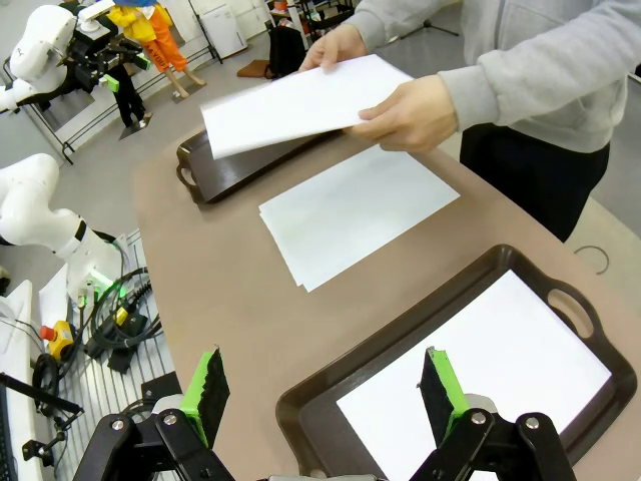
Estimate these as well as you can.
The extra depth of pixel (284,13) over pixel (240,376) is 230.0 cm.
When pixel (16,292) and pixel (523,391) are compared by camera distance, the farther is pixel (16,292).
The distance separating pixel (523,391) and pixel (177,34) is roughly 450.6 cm.
